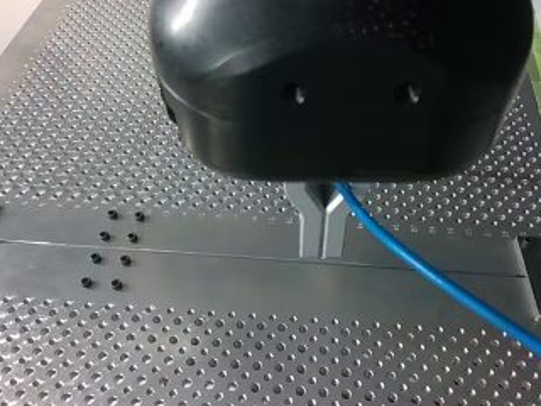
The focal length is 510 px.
[request] What's the camera's distance to point x=224, y=307? Tell me briefly.
[reply] That's 19.7 in.
[request] From where the camera stands, is point x=431, y=192 or point x=540, y=278 closer? Tell me briefly.
[reply] Looks like point x=540, y=278.
[request] Give an estimate of the distance between point x=239, y=330 and point x=462, y=279. Tell me briefly.
[reply] Just about 9.2 in.
[request] I want to know how far point x=462, y=279 is from the camera. Tell me briefly.
[reply] Roughly 20.6 in.
[request] Point x=109, y=315 is how far from the camera? Tell me briefly.
[reply] Approximately 19.5 in.
[request] what is distance between point x=540, y=278 and point x=109, y=315
Tell me briefly.
[reply] roughly 17.0 in
[request] Give me the range from the camera to point x=239, y=330. Tell me briefly.
[reply] It's about 19.0 in away.
[request] Give the depth of point x=462, y=354 relative to the camera. Tell me briefly.
[reply] Point x=462, y=354 sits about 18.4 in away.
